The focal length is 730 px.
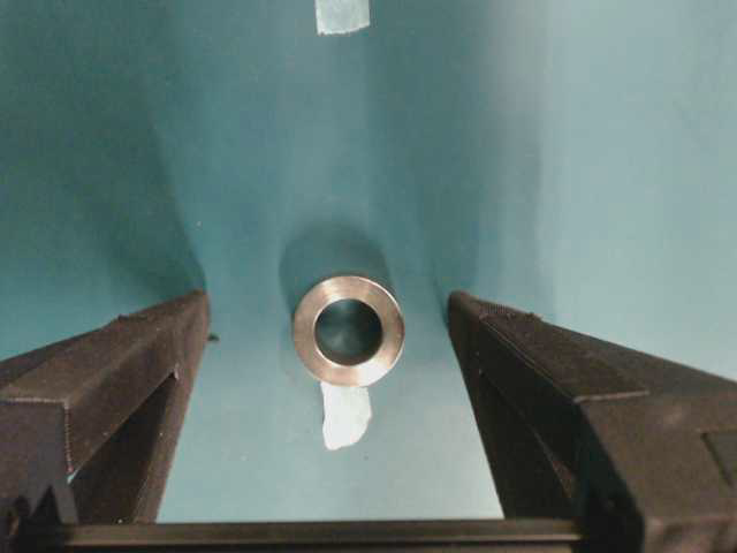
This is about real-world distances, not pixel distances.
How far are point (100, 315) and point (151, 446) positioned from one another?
1.76 inches

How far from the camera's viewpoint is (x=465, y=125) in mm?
162

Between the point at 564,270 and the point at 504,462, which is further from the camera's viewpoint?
the point at 564,270

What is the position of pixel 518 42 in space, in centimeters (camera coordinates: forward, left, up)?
(15.9, -3.6, 5.0)

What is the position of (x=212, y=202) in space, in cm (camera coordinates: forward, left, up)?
(16.3, 3.2, 1.6)

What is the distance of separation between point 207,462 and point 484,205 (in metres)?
0.087

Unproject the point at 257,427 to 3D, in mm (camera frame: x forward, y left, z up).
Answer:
(170, 23, -36)

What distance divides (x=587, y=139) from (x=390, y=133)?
44mm

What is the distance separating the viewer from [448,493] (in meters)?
0.173

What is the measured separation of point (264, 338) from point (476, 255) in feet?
0.169

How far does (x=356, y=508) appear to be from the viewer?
0.173 meters

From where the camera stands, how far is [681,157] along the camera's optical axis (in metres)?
0.163

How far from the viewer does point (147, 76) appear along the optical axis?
159mm

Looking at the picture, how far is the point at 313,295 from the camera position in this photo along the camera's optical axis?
157 mm

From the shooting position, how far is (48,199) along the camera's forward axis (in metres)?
0.162

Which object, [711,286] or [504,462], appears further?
[711,286]

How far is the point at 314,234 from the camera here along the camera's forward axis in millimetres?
164

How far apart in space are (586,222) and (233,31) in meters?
0.089

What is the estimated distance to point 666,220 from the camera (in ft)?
0.541

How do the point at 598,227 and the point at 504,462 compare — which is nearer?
the point at 504,462

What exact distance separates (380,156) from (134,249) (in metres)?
0.059
